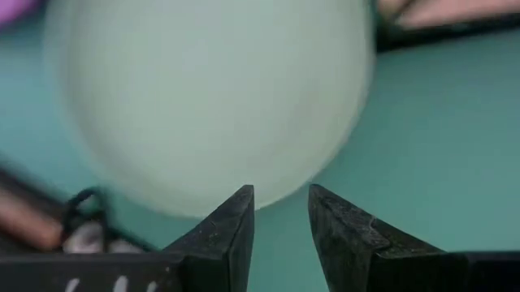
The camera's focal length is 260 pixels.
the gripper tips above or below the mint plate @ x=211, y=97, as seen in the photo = below
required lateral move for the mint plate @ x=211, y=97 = left
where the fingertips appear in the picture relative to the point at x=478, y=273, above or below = above
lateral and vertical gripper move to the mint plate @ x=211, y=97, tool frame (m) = left: 0.043 / up: 0.028
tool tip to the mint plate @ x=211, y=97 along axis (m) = 0.074
